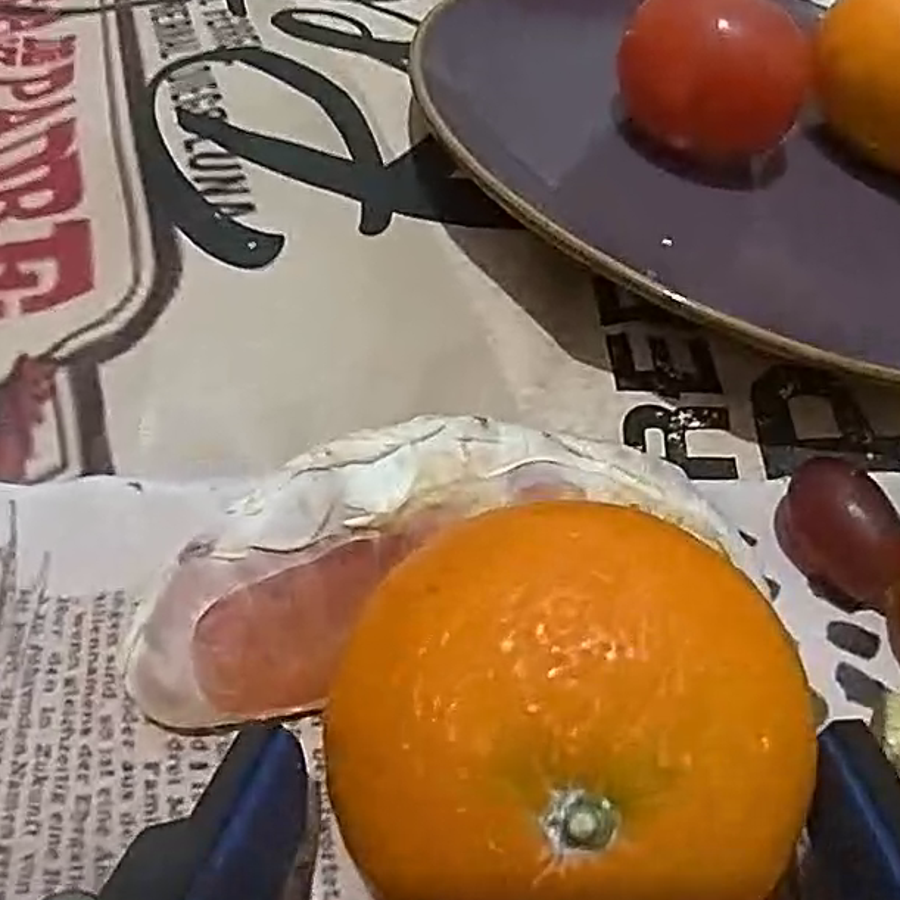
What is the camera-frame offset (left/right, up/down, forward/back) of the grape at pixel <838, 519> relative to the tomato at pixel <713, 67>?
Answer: right by 0.015 m, down by 0.105 m and back by 0.033 m
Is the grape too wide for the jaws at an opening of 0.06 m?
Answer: nope
